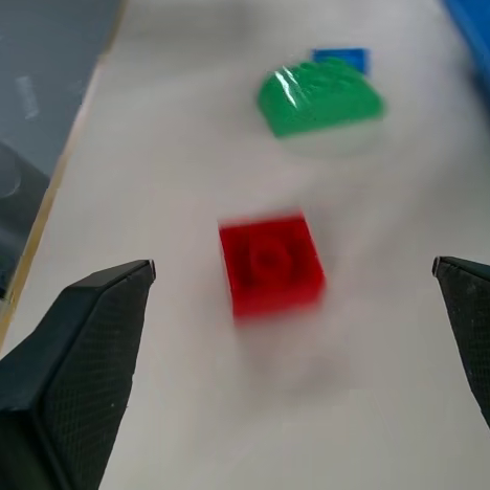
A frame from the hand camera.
Is there more horizontal room between the blue block near 356,58 and the left edge of the photo than between it and the right edge?
Answer: Yes.
Which of the red block near 272,262 or the blue block near 356,58 would a right-to-left scan of the image pass over second?
Answer: The red block.
If a portrait-mode effect kept the foreground crisp and blurred the background, which of the red block near 272,262 or the blue block near 356,58 would end up blurrier?
Answer: The blue block.
Leaving out the nearer of the blue block near 356,58 and the red block near 272,262 to the camera, is the blue block near 356,58 the one left?
Answer: Yes.
